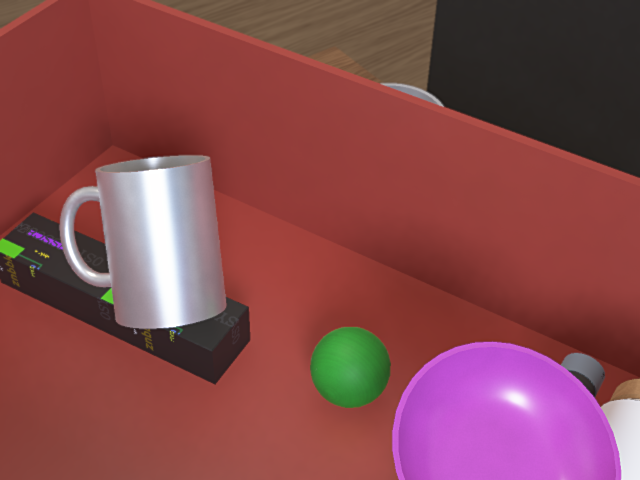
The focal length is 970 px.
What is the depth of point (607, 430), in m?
0.510
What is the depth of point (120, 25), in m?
0.792
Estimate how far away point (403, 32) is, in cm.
250.9
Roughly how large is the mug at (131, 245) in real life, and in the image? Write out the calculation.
Actual size ≈ 11.2 cm
Edge pixels: (64, 253), (218, 236)
Size in pixels = √((218 - 64)² + (253 - 236)²) = 155 px
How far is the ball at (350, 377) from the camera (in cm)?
66.7
